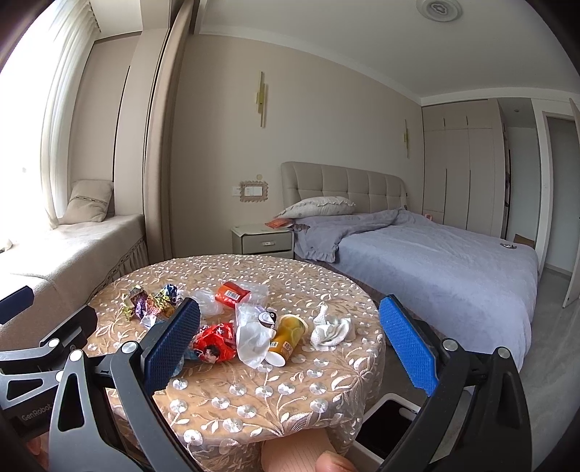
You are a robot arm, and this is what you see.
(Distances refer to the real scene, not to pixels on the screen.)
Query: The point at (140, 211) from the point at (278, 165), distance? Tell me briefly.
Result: It's about 1.340 m.
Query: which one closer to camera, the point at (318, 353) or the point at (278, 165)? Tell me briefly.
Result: Looks like the point at (318, 353).
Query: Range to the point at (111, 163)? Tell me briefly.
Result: Its depth is about 1.157 m.
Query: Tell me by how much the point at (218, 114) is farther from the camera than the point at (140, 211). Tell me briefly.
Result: Looks like 0.451 m.
